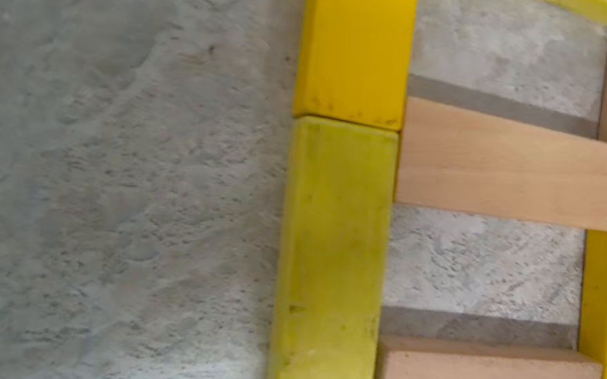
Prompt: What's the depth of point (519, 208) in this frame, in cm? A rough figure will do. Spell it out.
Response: fourteen centimetres

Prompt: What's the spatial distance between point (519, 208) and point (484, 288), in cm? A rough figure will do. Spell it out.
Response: three centimetres

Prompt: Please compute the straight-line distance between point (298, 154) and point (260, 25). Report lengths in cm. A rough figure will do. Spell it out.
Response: three centimetres

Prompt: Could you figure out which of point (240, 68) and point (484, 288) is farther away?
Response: point (484, 288)

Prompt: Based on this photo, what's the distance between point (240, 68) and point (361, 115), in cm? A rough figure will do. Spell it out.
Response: three centimetres

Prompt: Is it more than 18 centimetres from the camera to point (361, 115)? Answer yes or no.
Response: no

